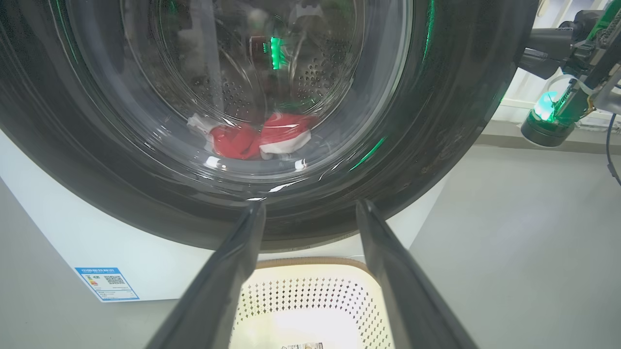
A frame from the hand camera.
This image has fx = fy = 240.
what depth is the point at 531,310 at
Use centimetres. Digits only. 52.2
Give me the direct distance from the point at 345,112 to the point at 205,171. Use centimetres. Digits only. 20.3
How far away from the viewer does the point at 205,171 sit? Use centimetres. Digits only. 30.8
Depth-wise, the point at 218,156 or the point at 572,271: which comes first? point at 218,156
